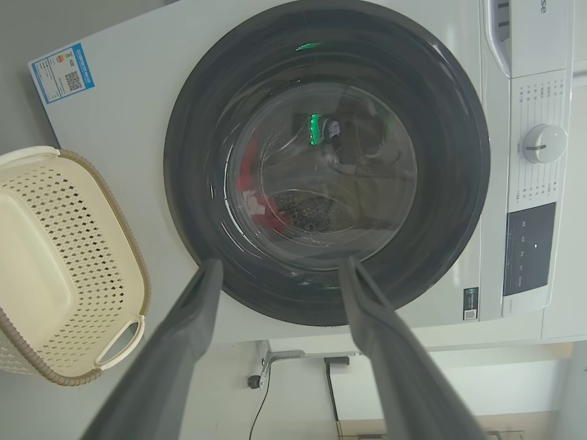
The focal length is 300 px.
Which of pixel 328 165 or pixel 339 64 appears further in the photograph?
pixel 328 165

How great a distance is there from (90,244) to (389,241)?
45.4 centimetres

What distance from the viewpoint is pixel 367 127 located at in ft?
1.456

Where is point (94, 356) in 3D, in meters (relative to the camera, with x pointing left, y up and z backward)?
(0.242, -0.167, -0.350)

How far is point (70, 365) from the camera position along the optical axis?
335mm

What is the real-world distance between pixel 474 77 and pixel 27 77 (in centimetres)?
64.2

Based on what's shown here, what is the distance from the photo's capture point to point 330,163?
0.487 meters

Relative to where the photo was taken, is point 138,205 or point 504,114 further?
point 138,205

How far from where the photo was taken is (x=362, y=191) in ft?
1.557

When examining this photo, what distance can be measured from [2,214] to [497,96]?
666 mm

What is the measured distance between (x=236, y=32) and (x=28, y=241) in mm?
415

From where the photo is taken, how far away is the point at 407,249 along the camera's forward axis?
446 millimetres

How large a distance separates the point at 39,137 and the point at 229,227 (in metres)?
0.347

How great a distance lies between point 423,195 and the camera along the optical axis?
0.429 meters

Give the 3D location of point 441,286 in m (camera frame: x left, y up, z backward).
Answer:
(-0.230, -0.105, -0.488)

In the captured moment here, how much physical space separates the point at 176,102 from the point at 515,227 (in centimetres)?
50.3

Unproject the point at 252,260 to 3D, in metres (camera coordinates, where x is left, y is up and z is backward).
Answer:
(0.065, -0.065, -0.468)

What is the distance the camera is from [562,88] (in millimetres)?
368

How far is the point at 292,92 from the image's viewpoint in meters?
0.439

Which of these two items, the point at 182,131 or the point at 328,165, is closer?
the point at 182,131

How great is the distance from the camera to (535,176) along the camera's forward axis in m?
0.422
